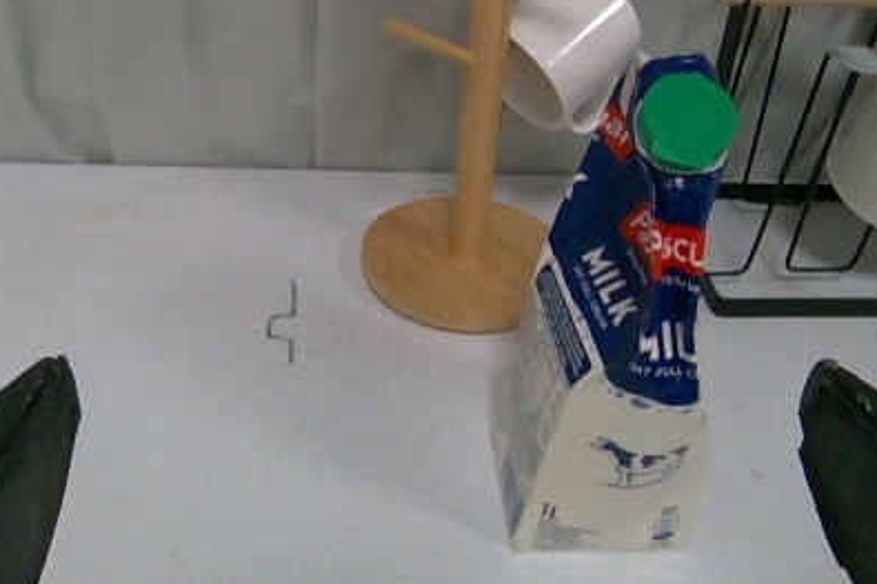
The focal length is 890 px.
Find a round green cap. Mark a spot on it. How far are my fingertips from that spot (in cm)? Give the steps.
Where the fingertips would meet: pixel (419, 367), depth ≈ 10.2 cm
Round green cap: pixel (684, 112), depth ≈ 28.2 cm
Ahead = object depth - fingertip depth = 28.2 - 10.2 = 18.0 cm
Right of the fingertips ≈ 10.1 cm
Down from the fingertips ≈ -4.3 cm
Total distance = √(ahead² + right² + down²) = √(18.0² + 10.1² + (-4.3)²) = 21.1 cm
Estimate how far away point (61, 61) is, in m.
0.584
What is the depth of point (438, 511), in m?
0.394
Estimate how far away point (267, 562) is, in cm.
37.1
